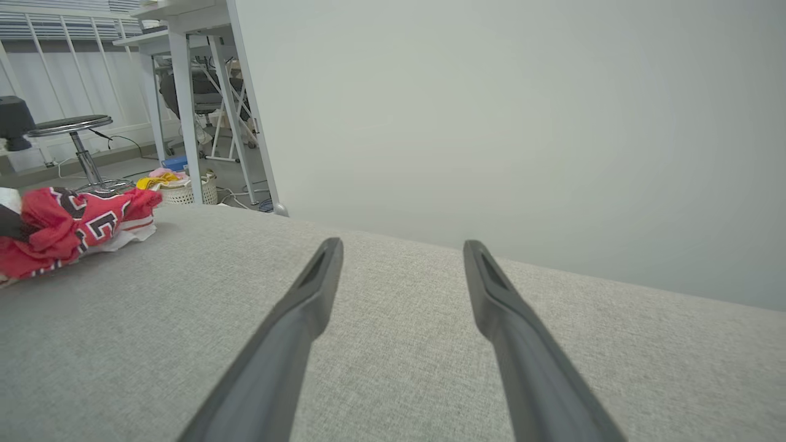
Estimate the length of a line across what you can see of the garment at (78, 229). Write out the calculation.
Real span ≈ 7.0 cm
Edges: (67, 189), (85, 254)
Span in pixels = √((85 - 67)² + (254 - 189)²) = 67 px
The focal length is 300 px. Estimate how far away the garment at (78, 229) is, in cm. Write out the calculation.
Depth = focal length · real span / span in pixels = 300 · 7.0 / 67 = 31.3 cm
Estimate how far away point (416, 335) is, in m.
0.21
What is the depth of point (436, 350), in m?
0.20
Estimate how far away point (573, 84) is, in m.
0.39
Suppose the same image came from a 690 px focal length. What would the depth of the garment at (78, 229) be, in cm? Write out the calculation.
Depth = focal length · real span / span in pixels = 690 · 7.0 / 67 = 72.1 cm
